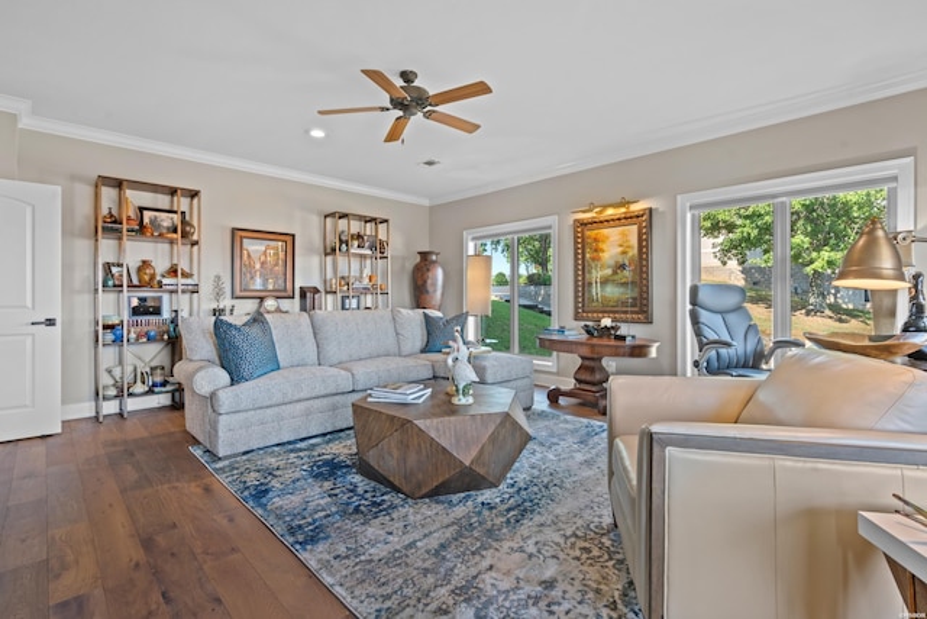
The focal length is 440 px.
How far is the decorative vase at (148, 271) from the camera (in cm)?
418.0
